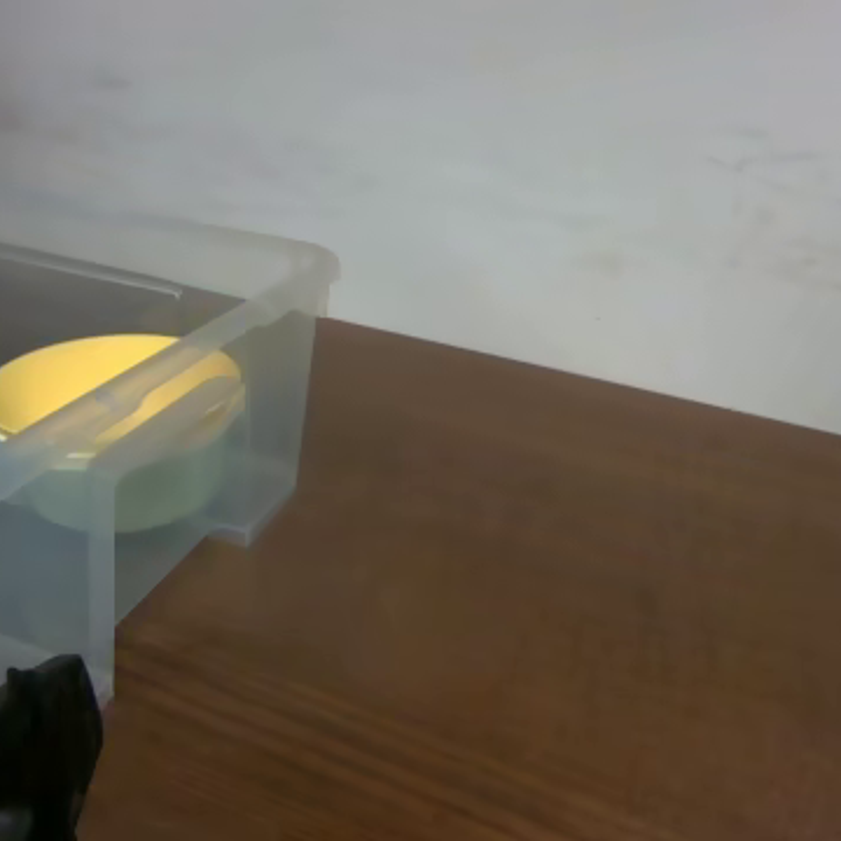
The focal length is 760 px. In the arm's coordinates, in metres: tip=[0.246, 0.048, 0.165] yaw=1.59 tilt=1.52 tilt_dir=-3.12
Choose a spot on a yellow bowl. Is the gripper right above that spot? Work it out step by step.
Yellow bowl: at (66, 370)
Where the gripper would land: below the picture
Error right in the picture ≈ -0.204 m
Error up in the picture ≈ 0.301 m
Picture right, in the arm's axes = (cos(yaw), sin(yaw)) = (cos(1.59), sin(1.59)) = (-0.019, 1.000)
Picture up, in the arm's axes = (-sin(yaw), cos(yaw)) = (-1.000, -0.019)
Move = error right · picture right + error up · picture up = -0.204 · (-0.019, 1.000) + 0.301 · (-1.000, -0.019) = (-0.297, -0.210) m
Goal = tip + move = (0.246, 0.048) + (-0.297, -0.210) = (-0.051, -0.162) m
Length of the move = √((-0.297)² + (-0.210)²) = 0.364 m
Lined up (within 0.02 m)? 0.364 ≥ 0.02, so no
